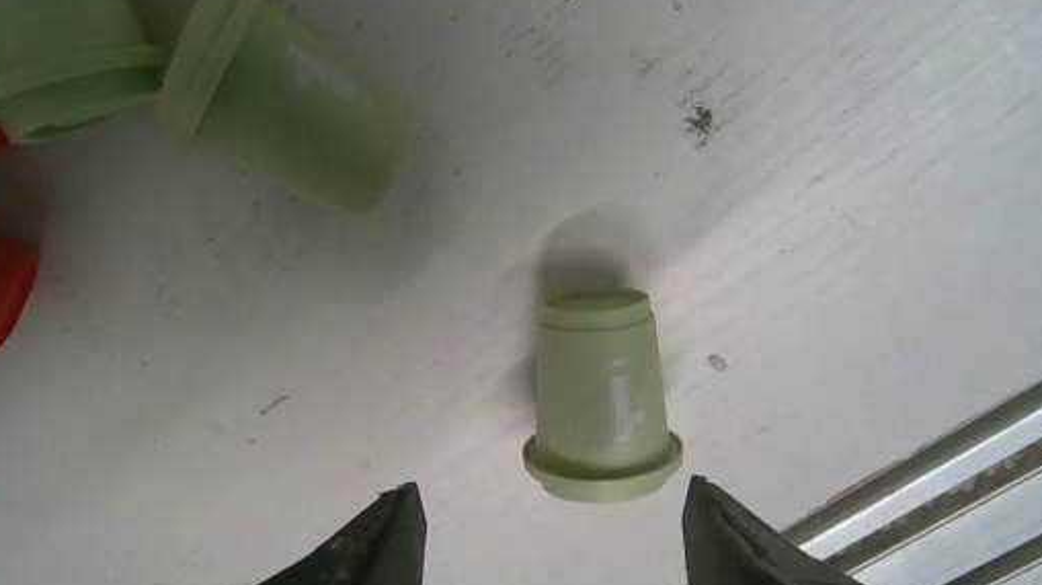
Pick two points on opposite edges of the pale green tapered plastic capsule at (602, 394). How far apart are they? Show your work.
Real span ≈ 2.9 cm
Edge pixels: (534, 394), (663, 394)
Span in the image = 663 − 534 = 129 px
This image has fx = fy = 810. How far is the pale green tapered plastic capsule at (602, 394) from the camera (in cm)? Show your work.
Distance = focal length × real span ÷ span in the image = 810 × 2.9 ÷ 129 = 18.2 cm
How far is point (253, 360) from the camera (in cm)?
20.1
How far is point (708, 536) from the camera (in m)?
0.122
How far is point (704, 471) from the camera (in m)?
0.213
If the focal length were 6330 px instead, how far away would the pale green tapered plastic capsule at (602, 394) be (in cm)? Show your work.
Distance = focal length × real span ÷ span in the image = 6330 × 2.9 ÷ 129 = 142.3 cm
